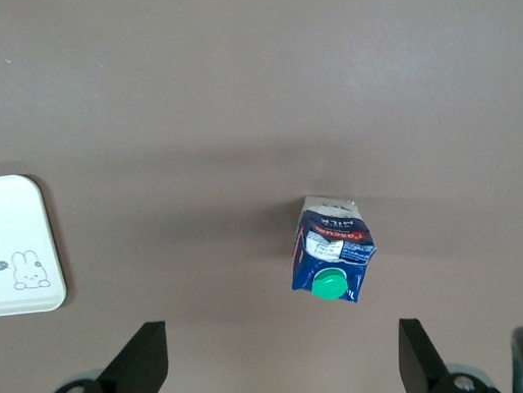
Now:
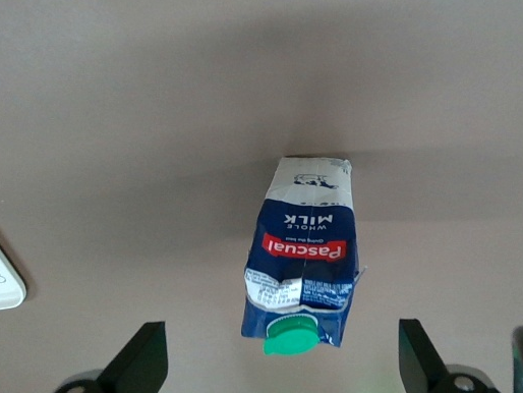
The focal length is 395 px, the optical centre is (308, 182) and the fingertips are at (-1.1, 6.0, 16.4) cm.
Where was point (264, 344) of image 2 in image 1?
[313, 286]
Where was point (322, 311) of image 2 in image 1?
[353, 263]
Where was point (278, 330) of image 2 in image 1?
[323, 275]
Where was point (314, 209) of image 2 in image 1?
[339, 218]
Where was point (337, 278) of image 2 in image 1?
[363, 244]
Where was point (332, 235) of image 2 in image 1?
[354, 230]
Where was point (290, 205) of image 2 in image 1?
[322, 215]
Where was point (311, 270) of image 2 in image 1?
[346, 240]
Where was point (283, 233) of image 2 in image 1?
[323, 225]
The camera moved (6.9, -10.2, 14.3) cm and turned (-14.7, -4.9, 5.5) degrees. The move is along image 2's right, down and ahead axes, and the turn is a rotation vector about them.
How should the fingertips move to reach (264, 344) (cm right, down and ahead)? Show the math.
Match in image 1: (313, 286)
Lens distortion: small
Without the rotation = (313, 286) rotated by (14.7, 4.9, -5.5) degrees = (351, 180)
Shift in y = 180 - 344 = -164 px
Pixels from centre = 180 - 182 = -2 px
Depth = (focal length * move down - pixels from centre * move ahead) / shift = (395 * (-10.2) - (-2) * 14.3) / (-164) = (-4029 - (-28.6)) / (-164) = -4000.4 / (-164) = 24.4 cm
Right of the camera = (x - centre x) * depth / focal length = (264 - 308) * 24.4 / 395 = -2.7 cm
Down from the camera = (y - centre y) * depth / focal length = (344 - 182) * 24.4 / 395 = 10.0 cm
Offset = (right, down, depth) - fingertips = (-2.7, 10.0, 24.4) - (-1.1, 6.0, 16.4) = (-1.6, 4.0, 8.0) cm
Between the fingers? no
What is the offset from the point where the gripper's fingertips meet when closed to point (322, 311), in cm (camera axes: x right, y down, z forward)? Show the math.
Match in image 1: (353, 263)
Lens distortion: small
Without the rotation = (353, 263) rotated by (14.7, 4.9, -5.5) degrees = (389, 155)
Shift in y = 155 - 311 = -156 px
Pixels from centre = 155 - 182 = -27 px
Depth = (focal length * move down - pixels from centre * move ahead) / shift = (395 * (-10.2) - (-27) * 14.3) / (-156) = (-4029 - (-386.1)) / (-156) = -3642.9 / (-156) = 23.4 cm
Right of the camera = (x - centre x) * depth / focal length = (322 - 308) * 23.4 / 395 = 0.8 cm
Down from the camera = (y - centre y) * depth / focal length = (311 - 182) * 23.4 / 395 = 7.6 cm
Offset = (right, down, depth) - fingertips = (0.8, 7.6, 23.4) - (-1.1, 6.0, 16.4) = (1.9, 1.6, 7.0) cm
Between the fingers? no
